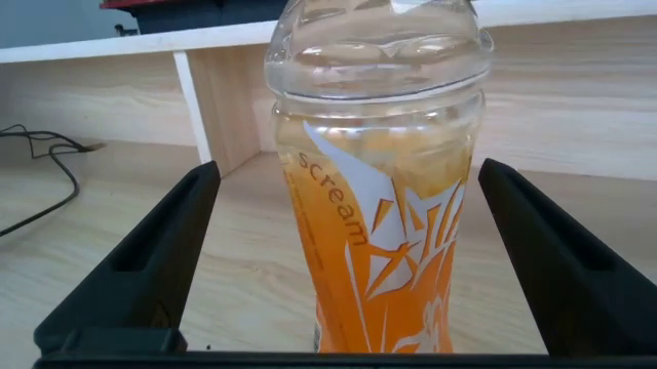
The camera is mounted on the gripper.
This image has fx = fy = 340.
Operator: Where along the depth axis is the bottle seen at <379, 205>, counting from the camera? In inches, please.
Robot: approximately 3.4 inches
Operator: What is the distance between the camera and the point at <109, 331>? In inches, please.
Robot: approximately 2.4 inches
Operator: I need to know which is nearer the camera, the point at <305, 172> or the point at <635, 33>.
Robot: the point at <305, 172>
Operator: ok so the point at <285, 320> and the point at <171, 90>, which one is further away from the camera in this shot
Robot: the point at <171, 90>
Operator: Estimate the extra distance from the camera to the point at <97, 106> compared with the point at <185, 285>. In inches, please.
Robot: approximately 18.2 inches
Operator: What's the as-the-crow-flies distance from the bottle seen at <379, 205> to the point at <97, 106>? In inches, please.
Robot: approximately 24.8 inches
